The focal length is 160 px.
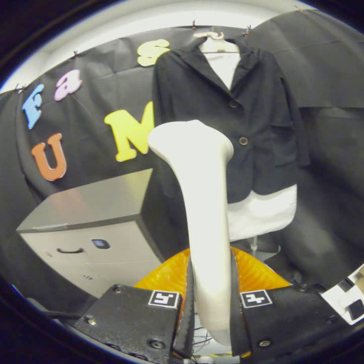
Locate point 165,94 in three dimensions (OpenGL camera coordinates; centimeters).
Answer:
(-6.4, 29.9, -42.3)

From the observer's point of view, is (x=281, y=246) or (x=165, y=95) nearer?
(x=165, y=95)

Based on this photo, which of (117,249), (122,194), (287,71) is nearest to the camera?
(117,249)

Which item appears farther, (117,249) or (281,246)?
(281,246)

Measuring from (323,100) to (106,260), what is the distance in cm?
95.2

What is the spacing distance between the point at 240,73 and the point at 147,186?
18.65 inches

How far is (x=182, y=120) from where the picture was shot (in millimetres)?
428

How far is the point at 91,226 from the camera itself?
0.291m

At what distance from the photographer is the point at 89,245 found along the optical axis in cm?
31.2

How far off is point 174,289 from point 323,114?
2.479 ft

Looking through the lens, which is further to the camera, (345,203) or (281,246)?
(281,246)

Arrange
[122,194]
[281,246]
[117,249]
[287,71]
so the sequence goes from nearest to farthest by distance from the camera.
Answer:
[117,249], [122,194], [287,71], [281,246]

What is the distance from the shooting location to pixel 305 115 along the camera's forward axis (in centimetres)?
49.4

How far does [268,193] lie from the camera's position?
454 millimetres

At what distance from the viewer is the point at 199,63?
0.354 m

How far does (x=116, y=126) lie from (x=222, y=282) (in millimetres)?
859

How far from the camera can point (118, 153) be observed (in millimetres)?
811

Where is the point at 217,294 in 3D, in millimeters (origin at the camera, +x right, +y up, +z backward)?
(20, -94, -90)

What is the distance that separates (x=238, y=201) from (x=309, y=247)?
821 millimetres

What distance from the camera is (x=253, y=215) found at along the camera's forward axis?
487mm

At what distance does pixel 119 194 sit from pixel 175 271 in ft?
1.137

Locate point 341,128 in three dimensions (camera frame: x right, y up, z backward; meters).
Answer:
(0.585, 0.247, -0.354)

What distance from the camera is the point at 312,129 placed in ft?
1.631
